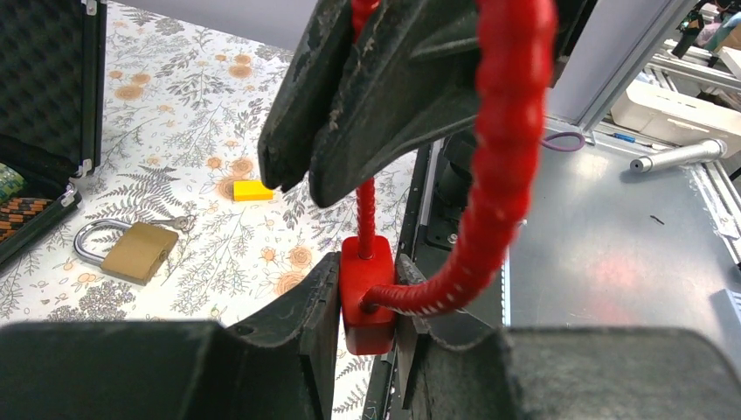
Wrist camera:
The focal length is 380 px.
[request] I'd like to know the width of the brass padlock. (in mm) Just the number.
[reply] 60
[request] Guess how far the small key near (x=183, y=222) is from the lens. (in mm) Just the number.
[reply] 463
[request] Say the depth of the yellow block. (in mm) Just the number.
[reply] 497
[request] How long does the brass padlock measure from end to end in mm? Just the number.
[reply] 105
